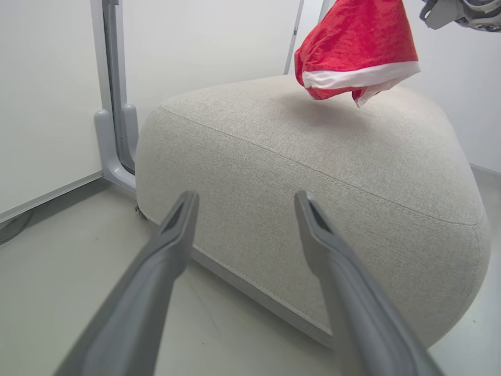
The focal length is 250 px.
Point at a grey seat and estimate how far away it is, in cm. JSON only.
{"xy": [338, 156], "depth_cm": 32.6}
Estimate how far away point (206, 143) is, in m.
0.376
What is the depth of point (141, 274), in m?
0.066
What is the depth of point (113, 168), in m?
0.690
